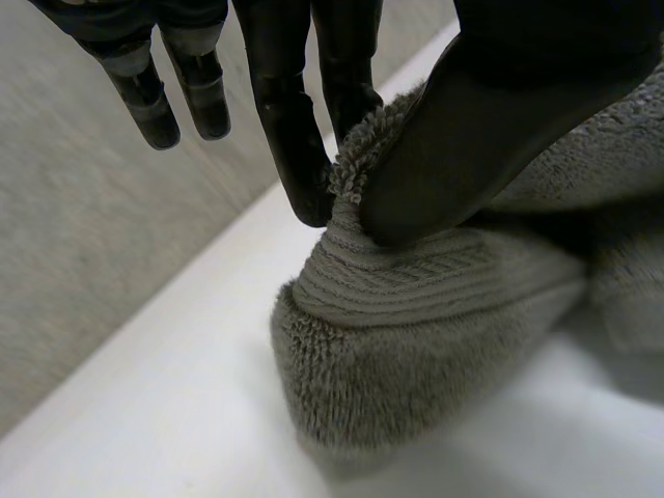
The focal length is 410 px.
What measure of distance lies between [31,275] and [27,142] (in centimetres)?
16.1

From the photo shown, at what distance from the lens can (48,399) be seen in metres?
0.512

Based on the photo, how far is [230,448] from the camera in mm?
293

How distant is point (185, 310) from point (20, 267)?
0.210 m

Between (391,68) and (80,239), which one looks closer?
(80,239)

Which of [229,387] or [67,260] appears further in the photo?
[67,260]

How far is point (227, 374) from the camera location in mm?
357

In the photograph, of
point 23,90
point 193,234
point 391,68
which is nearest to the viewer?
point 23,90

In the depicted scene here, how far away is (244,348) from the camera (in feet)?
1.223

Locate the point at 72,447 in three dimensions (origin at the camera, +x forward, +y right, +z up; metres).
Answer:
(0.395, -0.256, -0.192)

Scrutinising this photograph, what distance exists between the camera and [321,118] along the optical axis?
0.700 meters

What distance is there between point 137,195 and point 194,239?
0.321 feet

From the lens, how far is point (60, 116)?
0.499 metres

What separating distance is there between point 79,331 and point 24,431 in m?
0.125

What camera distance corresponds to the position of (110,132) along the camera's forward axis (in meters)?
0.530

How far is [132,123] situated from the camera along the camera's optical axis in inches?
21.41

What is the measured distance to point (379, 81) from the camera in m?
0.758

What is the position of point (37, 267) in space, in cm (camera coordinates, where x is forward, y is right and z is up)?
(50.2, -36.7, -1.8)

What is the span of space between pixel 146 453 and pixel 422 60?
0.749 m

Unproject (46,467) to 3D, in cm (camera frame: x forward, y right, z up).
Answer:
(39.5, -28.0, -21.0)

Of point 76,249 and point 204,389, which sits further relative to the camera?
point 76,249

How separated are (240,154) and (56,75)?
0.246m

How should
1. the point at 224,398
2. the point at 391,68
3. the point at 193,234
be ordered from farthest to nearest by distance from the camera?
1. the point at 391,68
2. the point at 193,234
3. the point at 224,398
